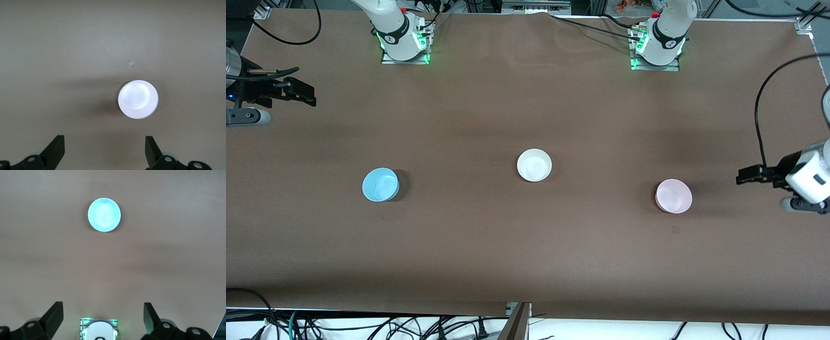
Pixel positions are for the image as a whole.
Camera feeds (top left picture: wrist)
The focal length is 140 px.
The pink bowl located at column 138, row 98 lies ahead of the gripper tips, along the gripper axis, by 294 millimeters.
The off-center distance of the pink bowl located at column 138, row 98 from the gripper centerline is 90 millimeters to the right.
